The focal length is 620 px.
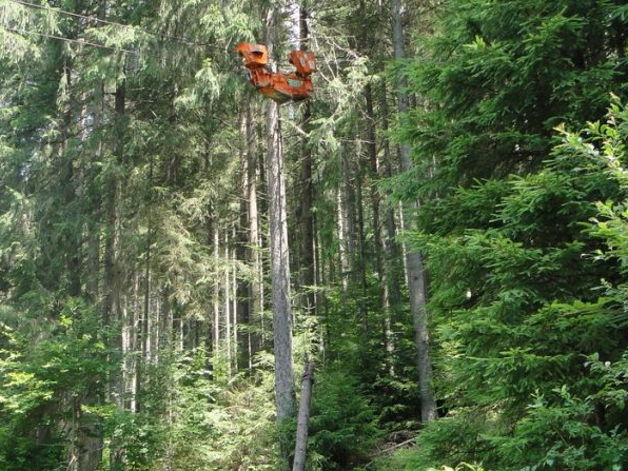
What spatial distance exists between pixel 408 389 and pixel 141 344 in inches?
406

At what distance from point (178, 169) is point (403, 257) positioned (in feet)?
20.4

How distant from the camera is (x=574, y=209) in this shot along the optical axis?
521 cm

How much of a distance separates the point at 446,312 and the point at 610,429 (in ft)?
6.84

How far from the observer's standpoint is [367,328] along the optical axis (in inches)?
533

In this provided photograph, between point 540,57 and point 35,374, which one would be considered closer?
point 540,57

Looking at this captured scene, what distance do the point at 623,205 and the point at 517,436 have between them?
78.3 inches

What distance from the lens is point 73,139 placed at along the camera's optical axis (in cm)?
1364

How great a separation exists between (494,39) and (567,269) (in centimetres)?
222

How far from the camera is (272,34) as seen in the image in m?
11.7

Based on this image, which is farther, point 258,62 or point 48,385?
point 48,385

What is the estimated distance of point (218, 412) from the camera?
41.7 feet

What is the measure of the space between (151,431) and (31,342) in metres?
3.07

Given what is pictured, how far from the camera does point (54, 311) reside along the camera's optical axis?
13110 millimetres

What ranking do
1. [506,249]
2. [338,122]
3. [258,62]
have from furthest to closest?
[338,122], [258,62], [506,249]

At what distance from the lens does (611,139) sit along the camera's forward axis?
3787 mm

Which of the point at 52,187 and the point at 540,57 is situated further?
the point at 52,187

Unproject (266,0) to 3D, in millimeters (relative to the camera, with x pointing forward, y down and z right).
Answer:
(11530, -4403, -913)

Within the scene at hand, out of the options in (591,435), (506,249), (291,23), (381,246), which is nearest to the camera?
(591,435)

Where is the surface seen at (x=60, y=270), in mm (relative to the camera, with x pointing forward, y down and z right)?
(13874, 812, -5889)

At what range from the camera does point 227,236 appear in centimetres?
2110

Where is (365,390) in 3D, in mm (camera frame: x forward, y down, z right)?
(12552, 3086, 988)

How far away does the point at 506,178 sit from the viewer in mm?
6291
